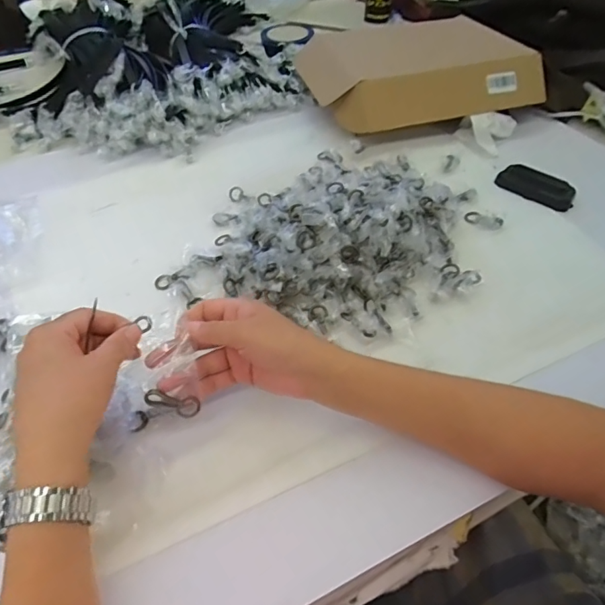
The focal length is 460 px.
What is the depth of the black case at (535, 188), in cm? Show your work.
Edges: (499, 172), (573, 201)
Real size ≈ 11.7 cm
Size in pixels = √((573 − 499)² + (201 − 172)²) = 79 px
Distance = focal length × real size ÷ size in pixels = 460 × 11.7 ÷ 79 = 68.1 cm
